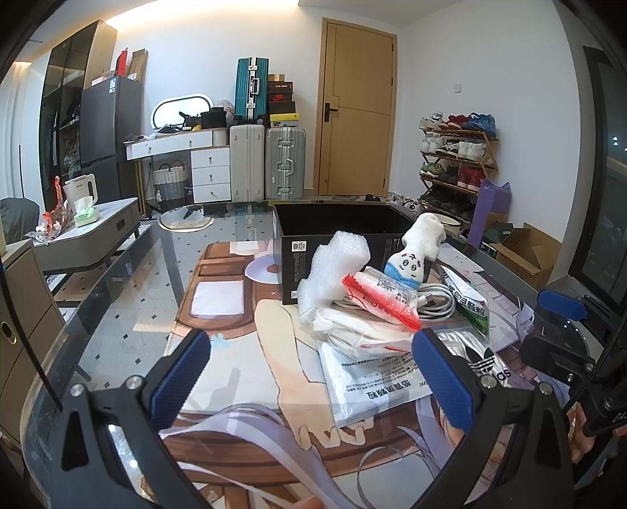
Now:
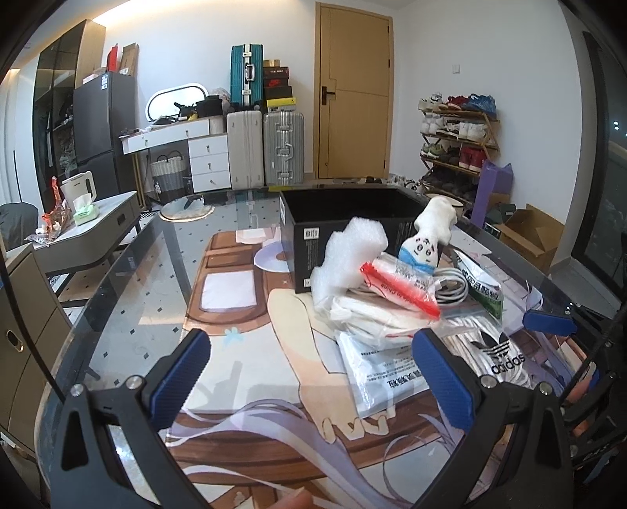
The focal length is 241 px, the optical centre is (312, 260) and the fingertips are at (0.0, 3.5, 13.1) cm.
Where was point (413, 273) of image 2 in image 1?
[396, 286]
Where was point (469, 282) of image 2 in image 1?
[455, 298]
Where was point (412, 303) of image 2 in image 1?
[393, 316]
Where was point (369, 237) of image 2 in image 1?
[352, 250]
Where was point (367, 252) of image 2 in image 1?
[350, 265]
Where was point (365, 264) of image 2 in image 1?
[347, 277]
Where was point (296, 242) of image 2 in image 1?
[284, 254]
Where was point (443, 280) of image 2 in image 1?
[428, 295]
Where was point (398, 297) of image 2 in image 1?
[379, 310]
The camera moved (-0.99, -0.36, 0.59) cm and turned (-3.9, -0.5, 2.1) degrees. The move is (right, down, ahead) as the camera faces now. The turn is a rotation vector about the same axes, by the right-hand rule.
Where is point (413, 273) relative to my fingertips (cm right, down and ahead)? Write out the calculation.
Same point in image 1: (396, 286)
Lens distortion: too large to triangulate
Depth ≈ 16.2 cm
Right of the camera ≈ 7.3 cm
Down from the camera ≈ 0.9 cm
From the fingertips = (right, down, depth) - fingertips = (7.3, 0.9, 16.2) - (0.0, 3.5, 13.1) = (7.3, -2.6, 3.1) cm
Between the fingers? no
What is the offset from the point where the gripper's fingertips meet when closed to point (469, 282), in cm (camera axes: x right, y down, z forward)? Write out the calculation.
Same point in image 1: (455, 298)
Lens distortion: too large to triangulate
Depth ≈ 19.4 cm
Right of the camera ≈ 15.0 cm
Down from the camera ≈ 2.1 cm
From the fingertips = (right, down, depth) - fingertips = (15.0, 2.1, 19.4) - (0.0, 3.5, 13.1) = (15.0, -1.4, 6.3) cm
Between the fingers? no
